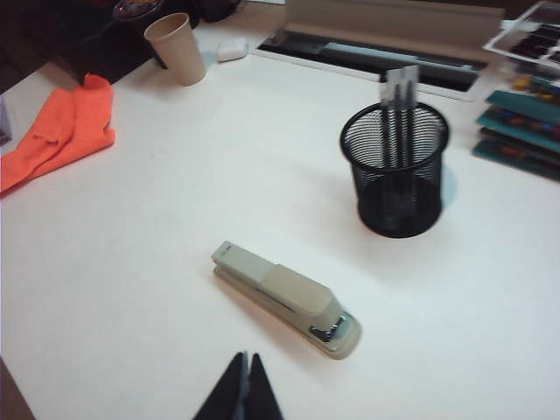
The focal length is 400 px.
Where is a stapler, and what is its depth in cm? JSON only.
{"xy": [285, 297], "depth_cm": 31.8}
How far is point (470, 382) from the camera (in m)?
0.293
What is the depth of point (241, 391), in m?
0.085
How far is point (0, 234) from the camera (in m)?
0.560
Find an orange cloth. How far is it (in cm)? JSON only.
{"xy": [58, 132], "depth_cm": 65.5}
